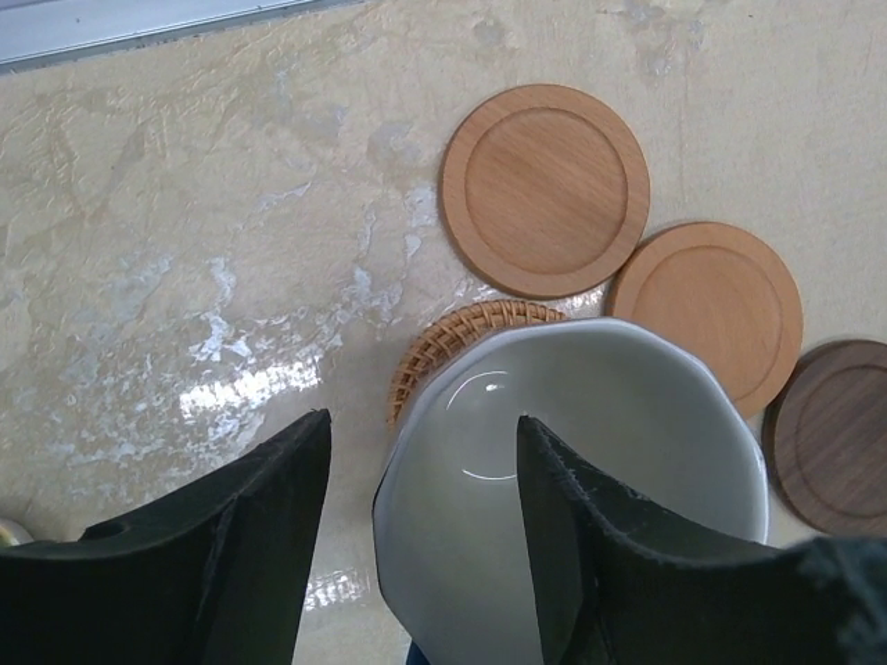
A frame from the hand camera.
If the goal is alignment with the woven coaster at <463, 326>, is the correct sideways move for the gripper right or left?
right
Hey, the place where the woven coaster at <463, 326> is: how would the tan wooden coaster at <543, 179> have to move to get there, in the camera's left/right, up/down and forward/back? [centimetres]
left: 3.4, then down: 6.2, then back: 0.2
